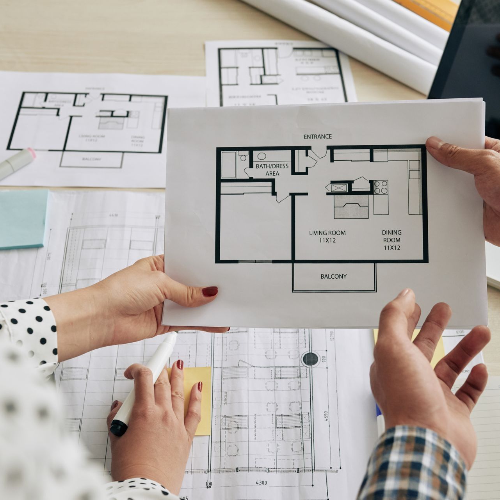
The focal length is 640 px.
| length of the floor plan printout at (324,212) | 27.3 centimetres. |
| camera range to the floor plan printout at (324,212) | 55.3 centimetres. |
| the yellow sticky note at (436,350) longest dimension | 7.2 centimetres. |
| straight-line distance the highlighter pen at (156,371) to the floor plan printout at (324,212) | 21.5 centimetres. |
